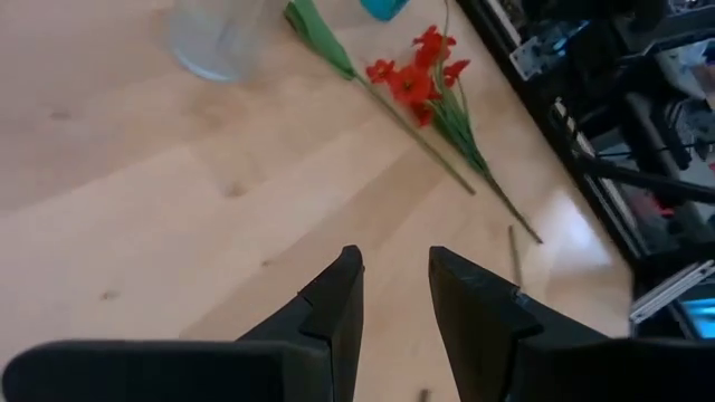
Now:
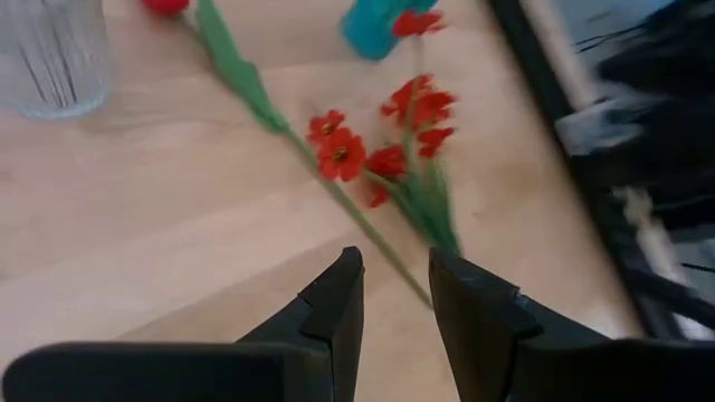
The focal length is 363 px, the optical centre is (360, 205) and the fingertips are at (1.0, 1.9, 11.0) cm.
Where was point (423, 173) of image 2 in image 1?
[450, 98]
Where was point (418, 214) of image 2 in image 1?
[452, 129]
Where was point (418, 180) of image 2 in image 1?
[447, 103]
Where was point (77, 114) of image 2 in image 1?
[235, 78]
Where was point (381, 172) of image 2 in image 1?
[425, 99]
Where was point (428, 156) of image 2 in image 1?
[451, 84]
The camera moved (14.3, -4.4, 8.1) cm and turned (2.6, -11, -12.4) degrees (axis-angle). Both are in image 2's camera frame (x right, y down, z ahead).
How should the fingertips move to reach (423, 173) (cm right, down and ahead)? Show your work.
Same point in image 1: (450, 98)
Lens distortion: small
Corrected for the turn = (450, 98) rotated by (-2.6, 11, 12.4) degrees = (548, 139)
Disparity in x = 548 - 423 = 125 px
Pixels from centre = 548 - 360 = 188 px
Depth = (focal length * move right - pixels from centre * move ahead) / disparity = (363 * 14.3 - 188 * 8.1) / 125 = (5190.9 - 1522.8) / 125 = 3668.1 / 125 = 29.3 cm
Right of the camera = (x - centre x) * depth / focal length = (423 - 360) * 29.3 / 363 = 5.1 cm
Down from the camera = (y - centre y) * depth / focal length = (173 - 205) * 29.3 / 363 = -2.6 cm
Offset = (right, down, depth) - fingertips = (5.1, -2.6, 29.3) - (1.0, 1.9, 11.0) = (4.1, -4.5, 18.3) cm
If I closed now, would that point be between the fingertips? no
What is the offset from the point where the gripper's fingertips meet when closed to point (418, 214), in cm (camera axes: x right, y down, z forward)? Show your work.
Same point in image 1: (452, 129)
Lens distortion: small
Corrected for the turn = (452, 129) rotated by (-2.6, 11, 12.4) degrees = (543, 172)
Disparity in x = 543 - 418 = 125 px
Pixels from centre = 543 - 360 = 183 px
Depth = (focal length * move right - pixels from centre * move ahead) / disparity = (363 * 14.3 - 183 * 8.1) / 125 = (5190.9 - 1482.3) / 125 = 3708.6 / 125 = 29.7 cm
Right of the camera = (x - centre x) * depth / focal length = (418 - 360) * 29.7 / 363 = 4.7 cm
Down from the camera = (y - centre y) * depth / focal length = (214 - 205) * 29.7 / 363 = 0.7 cm
Offset = (right, down, depth) - fingertips = (4.7, 0.7, 29.7) - (1.0, 1.9, 11.0) = (3.7, -1.2, 18.7) cm
If I closed now, would that point be between the fingertips? no
